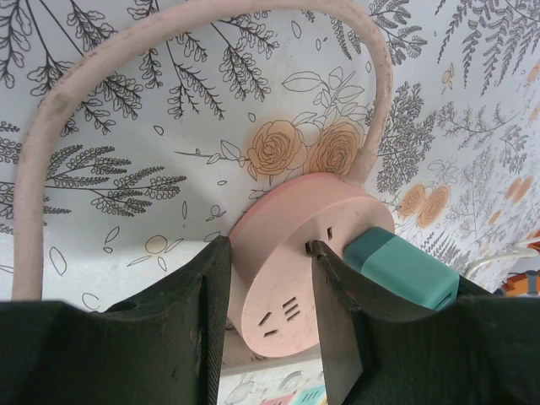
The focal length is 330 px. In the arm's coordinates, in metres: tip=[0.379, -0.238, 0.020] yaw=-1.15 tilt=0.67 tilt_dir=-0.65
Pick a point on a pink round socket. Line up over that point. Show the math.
Pink round socket: at (312, 207)
Spot straight below the gripper: (269, 244)
Offset right in the picture ≈ 0.018 m
Offset up in the picture ≈ 0.017 m
Picture right, in the arm's axes = (cos(yaw), sin(yaw)) = (cos(-1.15), sin(-1.15)) = (0.408, -0.913)
Picture up, in the arm's axes = (-sin(yaw), cos(yaw)) = (0.913, 0.408)
Move = offset right × picture right + offset up × picture up = 0.018 × (0.408, -0.913) + 0.017 × (0.913, 0.408) = (0.023, -0.009) m
Target = tip + move = (0.379, -0.238) + (0.023, -0.009) = (0.402, -0.247) m
Distance to move = √(0.023² + (-0.009)²) = 0.025 m
Lined up before moving (within 0.02 m)? 0.025 ≥ 0.02, so no
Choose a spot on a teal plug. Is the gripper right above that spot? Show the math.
Teal plug: at (380, 255)
Spot straight below the gripper: (269, 244)
Offset right in the picture ≈ 0.041 m
Offset up in the picture ≈ -0.005 m
Picture right, in the arm's axes = (cos(yaw), sin(yaw)) = (cos(-1.15), sin(-1.15)) = (0.408, -0.913)
Picture up, in the arm's axes = (-sin(yaw), cos(yaw)) = (0.913, 0.408)
Move = offset right × picture right + offset up × picture up = 0.041 × (0.408, -0.913) + (-0.005) × (0.913, 0.408) = (0.012, -0.039) m
Target = tip + move = (0.379, -0.238) + (0.012, -0.039) = (0.391, -0.277) m
Distance to move = √(0.012² + (-0.039)²) = 0.041 m
Lined up (within 0.02 m)? 0.041 ≥ 0.02, so no
